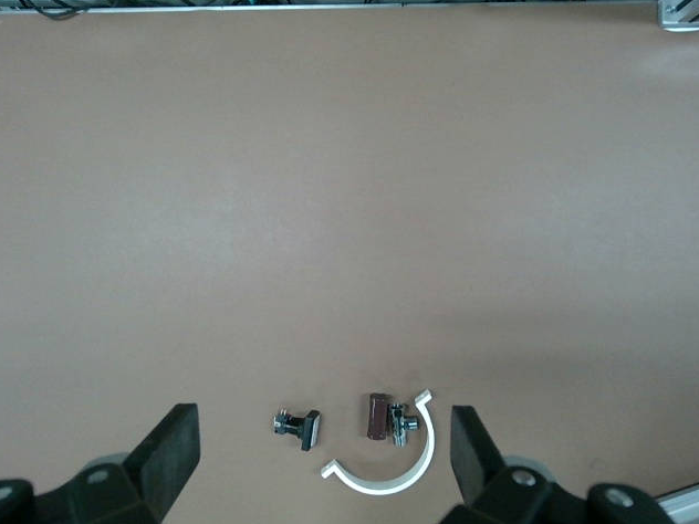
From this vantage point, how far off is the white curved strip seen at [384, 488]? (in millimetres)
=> About 620 mm
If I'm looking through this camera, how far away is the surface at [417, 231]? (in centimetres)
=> About 63.3 cm
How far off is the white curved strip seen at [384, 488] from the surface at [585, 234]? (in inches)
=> About 18.7 in
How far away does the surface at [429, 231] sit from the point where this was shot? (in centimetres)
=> About 63.3 cm
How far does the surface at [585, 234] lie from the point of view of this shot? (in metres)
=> About 0.627 m
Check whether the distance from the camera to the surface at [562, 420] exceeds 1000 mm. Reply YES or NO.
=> NO
